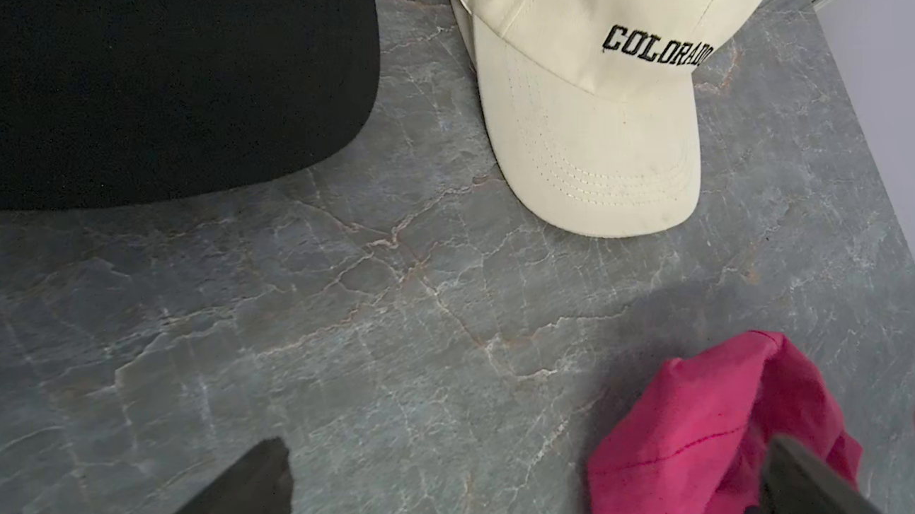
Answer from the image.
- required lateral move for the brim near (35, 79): Left.
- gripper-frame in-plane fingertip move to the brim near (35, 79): 147 millimetres to the left, 52 millimetres up.
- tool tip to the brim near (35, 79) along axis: 83 millimetres.
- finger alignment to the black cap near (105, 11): 136 millimetres to the left, 67 millimetres up.
